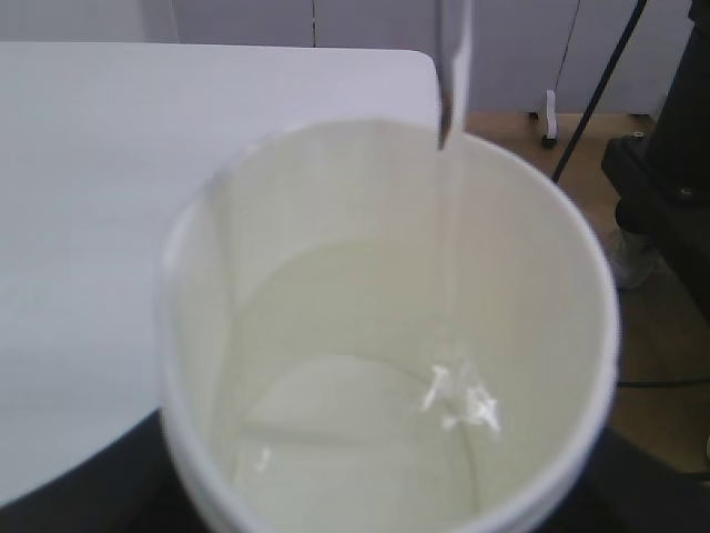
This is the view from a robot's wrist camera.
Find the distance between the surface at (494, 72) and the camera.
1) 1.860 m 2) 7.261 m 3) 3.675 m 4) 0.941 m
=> 1)
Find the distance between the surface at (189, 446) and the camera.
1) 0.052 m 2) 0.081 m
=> 2)
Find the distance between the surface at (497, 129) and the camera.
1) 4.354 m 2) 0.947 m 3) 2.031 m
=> 3)
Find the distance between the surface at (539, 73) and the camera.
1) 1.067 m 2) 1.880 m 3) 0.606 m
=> 2)
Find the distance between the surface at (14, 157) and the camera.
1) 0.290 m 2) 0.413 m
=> 2)
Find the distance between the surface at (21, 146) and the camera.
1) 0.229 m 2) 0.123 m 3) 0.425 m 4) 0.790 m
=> 3)
